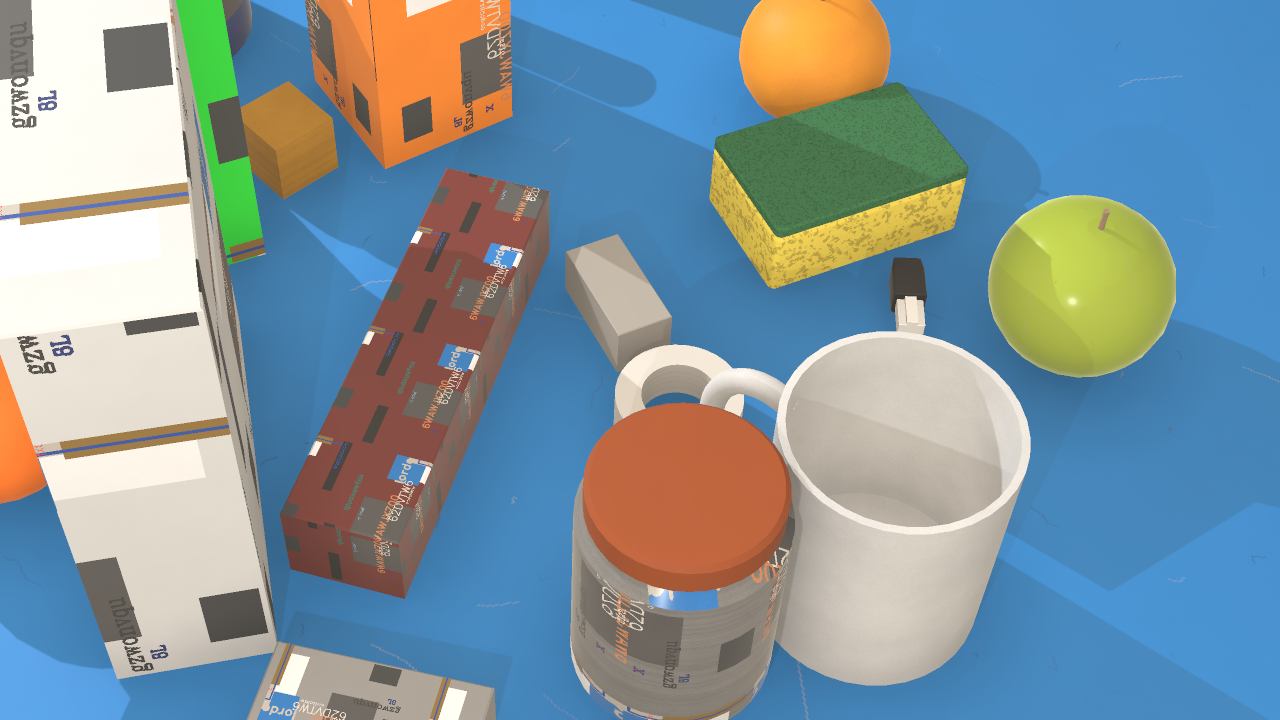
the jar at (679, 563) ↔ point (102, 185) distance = 21.9 cm
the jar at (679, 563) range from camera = 60.5 cm
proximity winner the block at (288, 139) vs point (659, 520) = point (659, 520)
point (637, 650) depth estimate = 64.3 cm
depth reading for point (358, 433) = 72.3 cm
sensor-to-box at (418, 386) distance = 73.9 cm
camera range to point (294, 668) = 67.2 cm
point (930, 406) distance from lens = 70.6 cm
